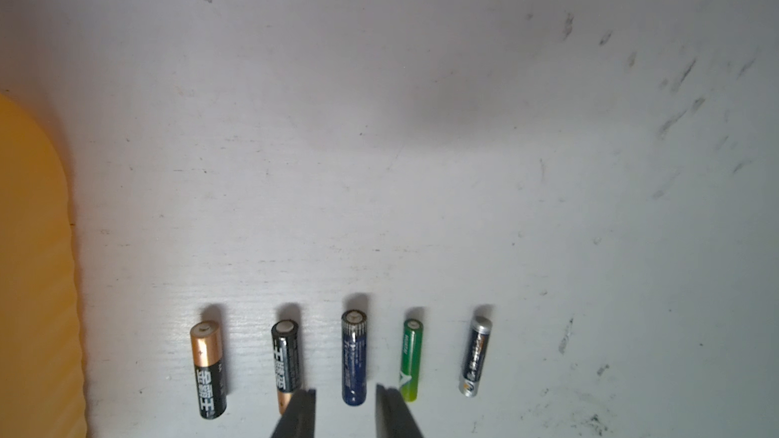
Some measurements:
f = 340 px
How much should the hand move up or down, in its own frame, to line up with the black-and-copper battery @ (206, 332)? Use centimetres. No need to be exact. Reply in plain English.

You'd move 4 centimetres down.

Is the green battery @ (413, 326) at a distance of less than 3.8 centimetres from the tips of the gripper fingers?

Nope

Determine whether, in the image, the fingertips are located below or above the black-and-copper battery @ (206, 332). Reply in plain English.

In the image, the fingertips are below the black-and-copper battery @ (206, 332).

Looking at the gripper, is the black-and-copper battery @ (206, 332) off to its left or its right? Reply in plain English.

left

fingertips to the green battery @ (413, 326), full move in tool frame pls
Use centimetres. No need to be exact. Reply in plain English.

It's 4 centimetres right, 4 centimetres down and 7 centimetres forward.

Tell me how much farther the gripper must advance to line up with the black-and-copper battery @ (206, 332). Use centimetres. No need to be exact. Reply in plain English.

About 6 centimetres, forward only.

